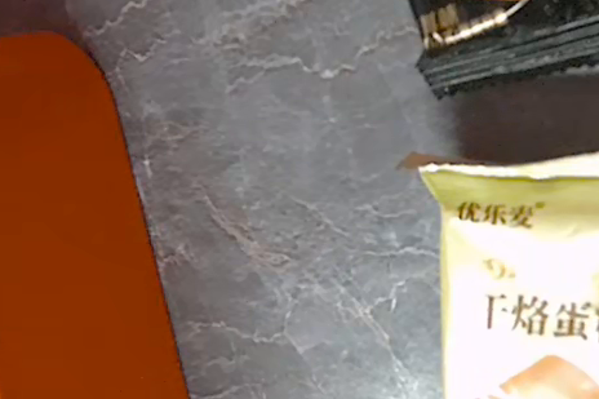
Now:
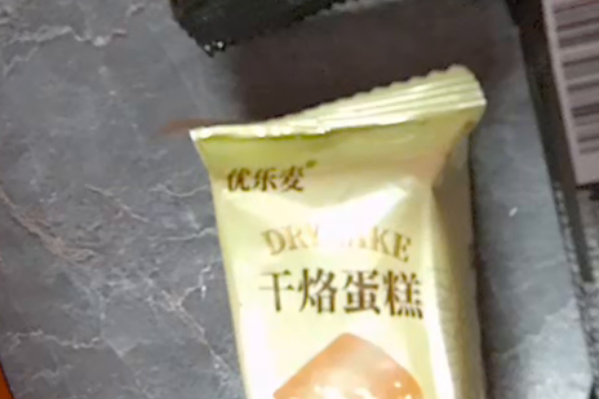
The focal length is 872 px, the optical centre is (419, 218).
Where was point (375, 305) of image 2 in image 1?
[583, 332]
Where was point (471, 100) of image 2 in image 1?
out of view
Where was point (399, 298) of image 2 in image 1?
out of view
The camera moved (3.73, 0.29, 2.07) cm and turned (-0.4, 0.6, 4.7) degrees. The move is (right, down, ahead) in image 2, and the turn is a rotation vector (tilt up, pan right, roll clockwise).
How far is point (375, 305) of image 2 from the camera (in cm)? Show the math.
In image 1: (583, 332)
Lens distortion: small, but non-square pixels can throw off triangulation
Depth by eye ≈ 14.1 cm
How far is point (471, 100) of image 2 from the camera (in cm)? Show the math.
In image 1: out of view, so can't triangulate
Depth by eye ≈ 13.0 cm
